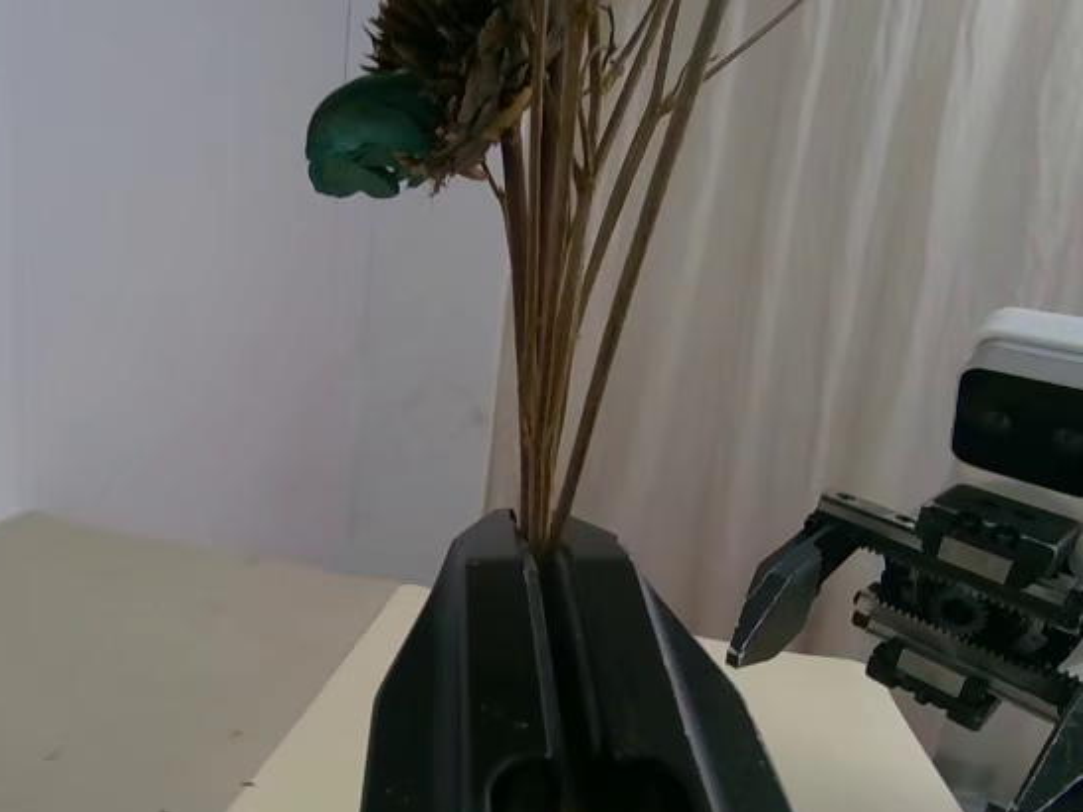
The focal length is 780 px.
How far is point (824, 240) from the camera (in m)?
1.119
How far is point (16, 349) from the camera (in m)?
0.779
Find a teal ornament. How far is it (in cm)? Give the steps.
Pixel: (373, 133)
Edge pixels: (371, 74), (371, 197)
Span in the image = 197 - 74 = 123 px
Actual span ≈ 1.5 cm
Distance from the camera = focal length · actual span / span in the image = 780 · 1.5 / 123 = 9.5 cm
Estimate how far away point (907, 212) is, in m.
1.086
